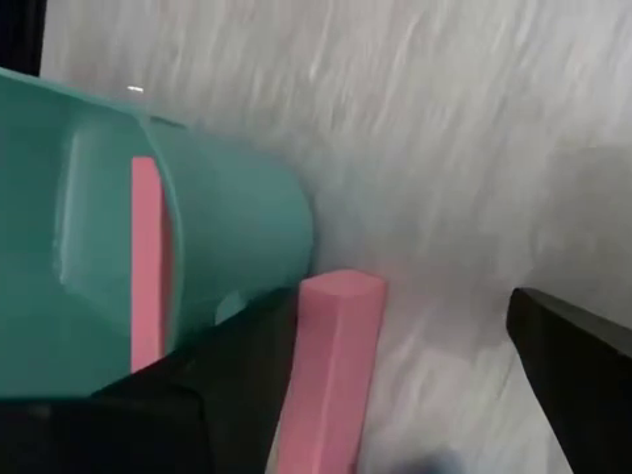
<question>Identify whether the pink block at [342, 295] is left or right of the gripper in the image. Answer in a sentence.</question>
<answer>For alignment with the pink block at [342, 295], the direction of travel is left.</answer>
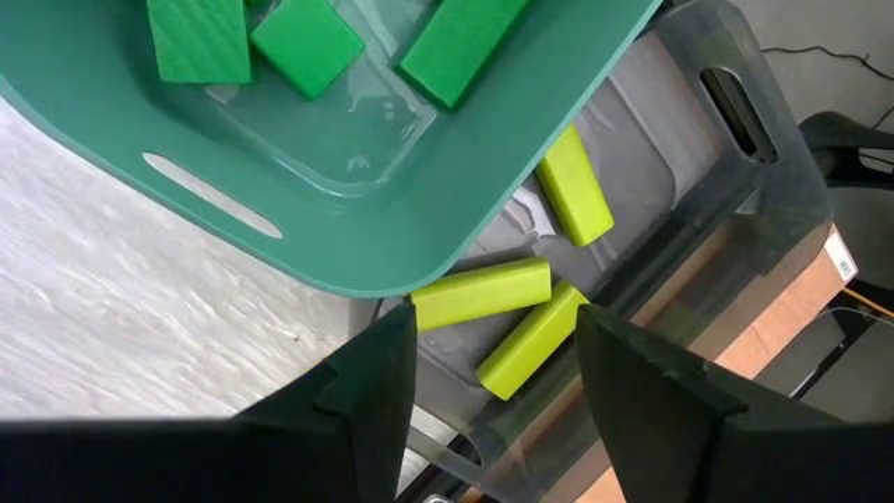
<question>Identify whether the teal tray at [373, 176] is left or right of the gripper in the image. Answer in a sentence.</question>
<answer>For alignment with the teal tray at [373, 176], the direction of travel is left.</answer>
